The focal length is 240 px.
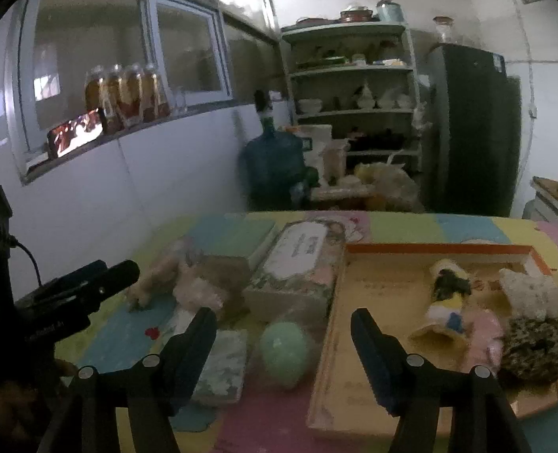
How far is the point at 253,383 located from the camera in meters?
0.190

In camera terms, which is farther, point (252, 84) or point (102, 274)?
point (252, 84)

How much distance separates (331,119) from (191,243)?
1.796m

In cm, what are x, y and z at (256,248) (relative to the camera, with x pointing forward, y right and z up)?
(27.3, -2.5, -2.5)

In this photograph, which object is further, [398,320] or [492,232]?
[492,232]

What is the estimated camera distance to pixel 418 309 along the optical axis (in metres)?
0.219

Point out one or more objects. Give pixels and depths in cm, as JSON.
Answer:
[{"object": "orange-rimmed tray", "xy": [441, 250], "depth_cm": 26.0}, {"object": "green ball", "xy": [285, 351], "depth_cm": 17.7}]

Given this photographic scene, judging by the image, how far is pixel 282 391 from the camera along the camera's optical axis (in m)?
0.178

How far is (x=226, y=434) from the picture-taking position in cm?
14.5

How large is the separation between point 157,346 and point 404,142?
6.632 ft

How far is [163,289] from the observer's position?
323 millimetres

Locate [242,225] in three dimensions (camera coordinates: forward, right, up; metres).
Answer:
(0.333, -0.050, 0.002)

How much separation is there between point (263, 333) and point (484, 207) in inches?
82.54

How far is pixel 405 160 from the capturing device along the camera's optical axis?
68.75 inches

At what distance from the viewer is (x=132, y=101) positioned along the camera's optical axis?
0.471 meters

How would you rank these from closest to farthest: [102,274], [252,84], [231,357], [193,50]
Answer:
[102,274] → [231,357] → [193,50] → [252,84]

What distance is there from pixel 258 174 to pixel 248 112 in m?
0.350

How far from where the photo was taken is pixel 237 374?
18.0 centimetres
